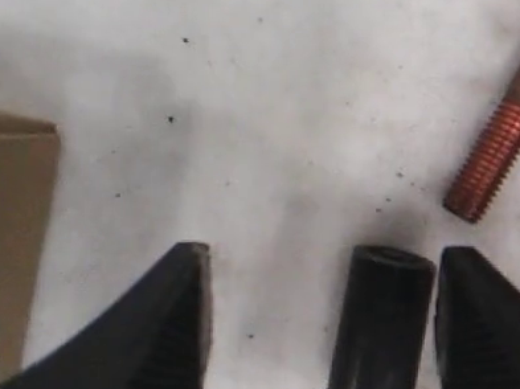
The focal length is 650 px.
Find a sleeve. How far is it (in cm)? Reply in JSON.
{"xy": [380, 339], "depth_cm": 13.2}
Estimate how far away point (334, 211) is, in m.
0.15
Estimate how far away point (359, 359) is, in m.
0.13
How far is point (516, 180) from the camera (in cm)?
14.8
